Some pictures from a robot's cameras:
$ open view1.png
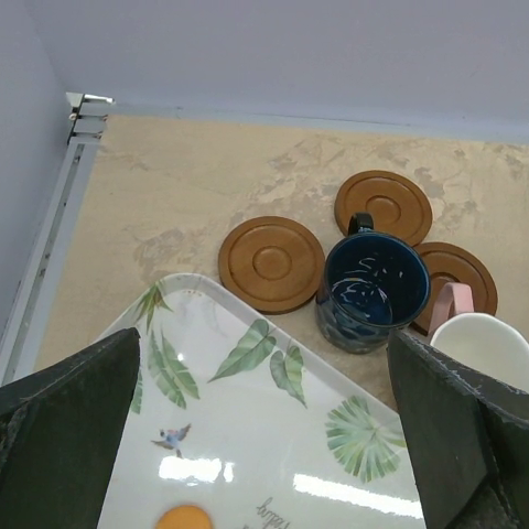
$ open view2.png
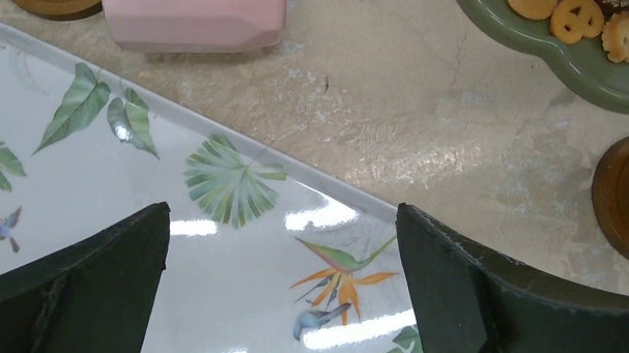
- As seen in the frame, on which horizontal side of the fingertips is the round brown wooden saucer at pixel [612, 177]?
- right
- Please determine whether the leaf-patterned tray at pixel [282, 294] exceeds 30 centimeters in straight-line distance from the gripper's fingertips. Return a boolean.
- false
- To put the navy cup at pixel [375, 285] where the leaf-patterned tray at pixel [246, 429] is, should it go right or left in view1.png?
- left
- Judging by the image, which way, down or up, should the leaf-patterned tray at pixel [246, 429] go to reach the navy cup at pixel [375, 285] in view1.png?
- up
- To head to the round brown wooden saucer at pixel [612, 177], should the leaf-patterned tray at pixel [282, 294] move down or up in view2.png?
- up
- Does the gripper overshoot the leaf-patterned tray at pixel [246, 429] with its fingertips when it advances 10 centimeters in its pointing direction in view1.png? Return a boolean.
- true
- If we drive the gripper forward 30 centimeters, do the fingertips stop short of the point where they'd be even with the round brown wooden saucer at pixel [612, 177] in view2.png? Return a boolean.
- false
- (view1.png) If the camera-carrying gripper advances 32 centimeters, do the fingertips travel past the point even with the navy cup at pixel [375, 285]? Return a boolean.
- true
